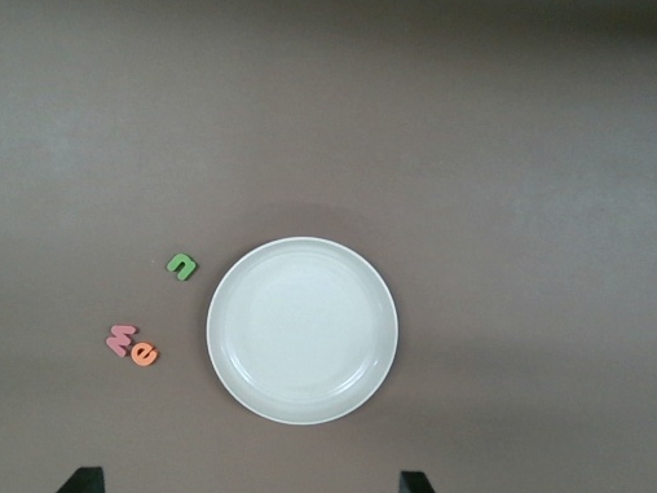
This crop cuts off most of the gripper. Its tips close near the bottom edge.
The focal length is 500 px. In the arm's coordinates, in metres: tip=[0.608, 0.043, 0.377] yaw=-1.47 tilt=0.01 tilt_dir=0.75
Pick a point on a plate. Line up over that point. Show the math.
Plate: pixel (301, 329)
Where the gripper would land: (277, 317)
Error right in the image ≈ 0.026 m
Error up in the image ≈ -0.013 m
Image right, in the arm's axes = (cos(yaw), sin(yaw)) = (cos(-1.47), sin(-1.47)) = (0.101, -0.995)
Image up, in the arm's axes = (-sin(yaw), cos(yaw)) = (0.995, 0.101)
Move = error right · image right + error up · image up = 0.026 · (0.101, -0.995) + (-0.013) · (0.995, 0.101) = (-0.010, -0.027) m
Goal = tip + move = (0.608, 0.043) + (-0.010, -0.027) = (0.598, 0.016) m
Distance to move = √((-0.010)² + (-0.027)²) = 0.029 m
Lined up before moving (within 0.02 m)? 0.029 ≥ 0.02, so no
